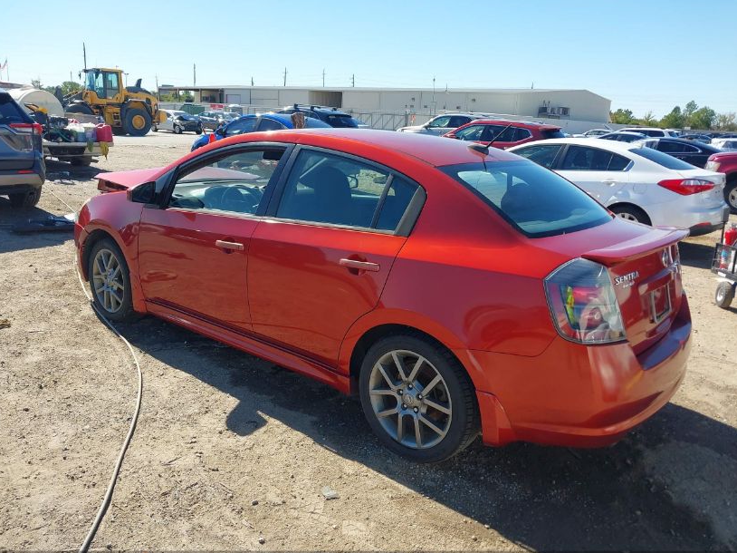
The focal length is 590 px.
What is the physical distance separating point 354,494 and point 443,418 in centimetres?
60

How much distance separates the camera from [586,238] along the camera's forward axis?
3.00 metres

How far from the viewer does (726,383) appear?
430 centimetres

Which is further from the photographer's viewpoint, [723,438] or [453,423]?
[723,438]

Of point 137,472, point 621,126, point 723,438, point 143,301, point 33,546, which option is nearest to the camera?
point 33,546

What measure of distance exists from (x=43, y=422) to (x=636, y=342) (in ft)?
10.8

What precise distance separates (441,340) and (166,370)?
2227 millimetres

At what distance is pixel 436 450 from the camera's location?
3.06m

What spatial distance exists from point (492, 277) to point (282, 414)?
65.3 inches

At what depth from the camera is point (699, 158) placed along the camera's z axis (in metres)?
15.9

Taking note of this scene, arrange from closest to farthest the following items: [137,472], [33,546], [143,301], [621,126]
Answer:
[33,546] < [137,472] < [143,301] < [621,126]

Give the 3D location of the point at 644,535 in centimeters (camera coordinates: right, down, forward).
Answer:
(127, 119, 271)

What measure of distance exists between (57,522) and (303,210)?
2.04 metres

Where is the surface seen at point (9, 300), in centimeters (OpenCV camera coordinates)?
(-328, 22, 534)

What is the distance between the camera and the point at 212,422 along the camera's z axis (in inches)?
139

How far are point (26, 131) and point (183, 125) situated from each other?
33.4 m

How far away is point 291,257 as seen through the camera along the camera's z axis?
3.44m

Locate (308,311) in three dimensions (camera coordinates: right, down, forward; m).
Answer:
(-0.35, 0.20, 3.43)

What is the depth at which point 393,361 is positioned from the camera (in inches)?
125

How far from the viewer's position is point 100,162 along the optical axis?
16267 millimetres

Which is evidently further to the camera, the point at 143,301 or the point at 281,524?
the point at 143,301

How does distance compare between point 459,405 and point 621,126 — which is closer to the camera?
point 459,405

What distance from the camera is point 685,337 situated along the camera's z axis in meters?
3.18
